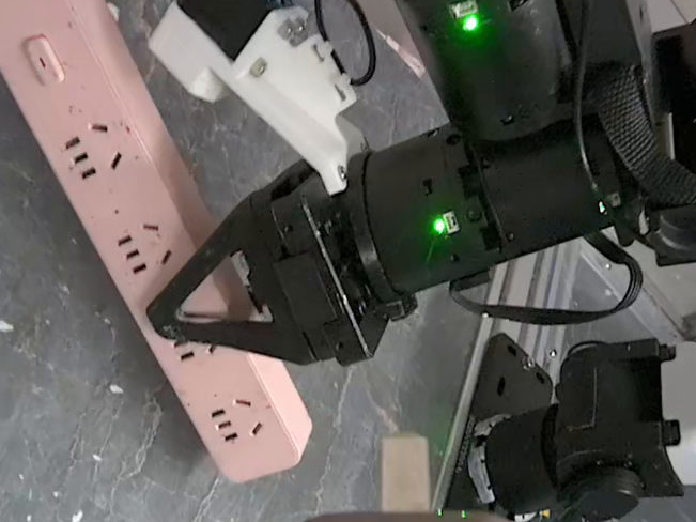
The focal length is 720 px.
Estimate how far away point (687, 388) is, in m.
0.403
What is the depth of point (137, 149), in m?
0.287
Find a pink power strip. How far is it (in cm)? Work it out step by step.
Pixel: (36, 2)
Opposite edges: (91, 239), (195, 185)
Span in the image = √((195 − 91)² + (239 − 185)²) = 117 px
Real span ≈ 4.8 cm
Distance = focal length × real span / span in the image = 720 × 4.8 / 117 = 29.5 cm
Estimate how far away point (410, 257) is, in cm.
27.1
